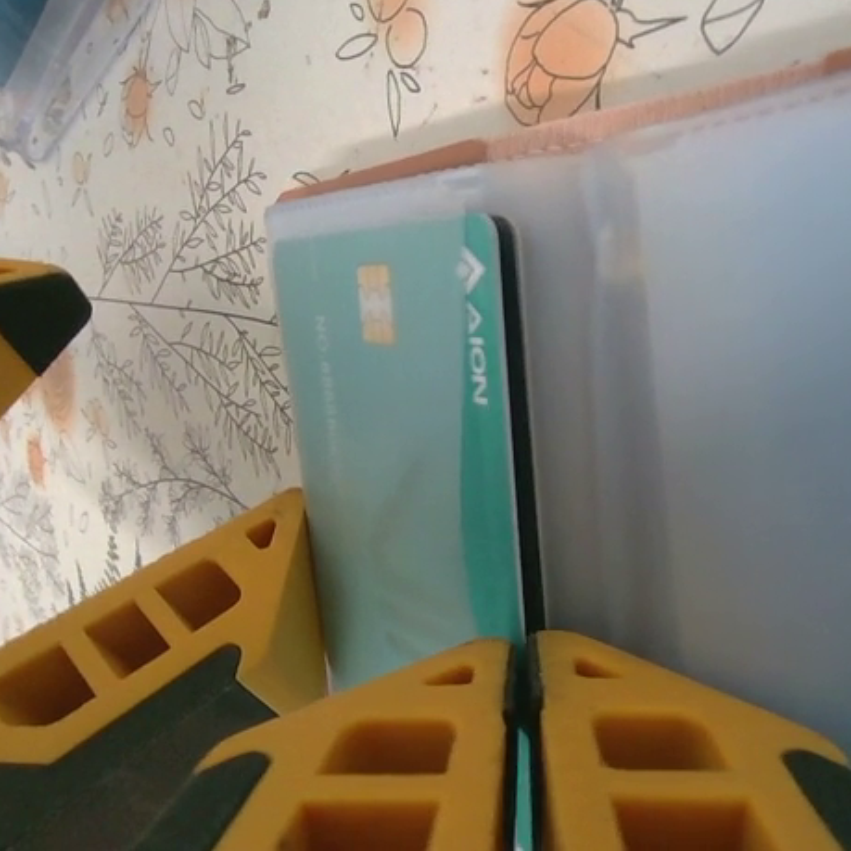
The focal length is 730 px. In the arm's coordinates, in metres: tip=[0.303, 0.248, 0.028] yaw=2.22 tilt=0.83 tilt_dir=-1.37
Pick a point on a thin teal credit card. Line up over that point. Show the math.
Thin teal credit card: at (403, 351)
Going straight down, the gripper lands at: (583, 640)
Gap right in the picture ≈ -0.020 m
Gap up in the picture ≈ 0.040 m
Picture right, in the arm's axes = (cos(yaw), sin(yaw)) = (cos(2.22), sin(2.22)) = (-0.605, 0.797)
Picture up, in the arm's axes = (-sin(yaw), cos(yaw)) = (-0.797, -0.605)
Move = gap right · picture right + gap up · picture up = -0.020 · (-0.605, 0.797) + 0.040 · (-0.797, -0.605) = (-0.020, -0.040) m
New position = tip + move = (0.303, 0.248) + (-0.020, -0.040) = (0.283, 0.208) m
Distance to move = √((-0.020)² + (-0.040)²) = 0.045 m
Lined up before moving (within 0.02 m)? 0.045 ≥ 0.02, so no
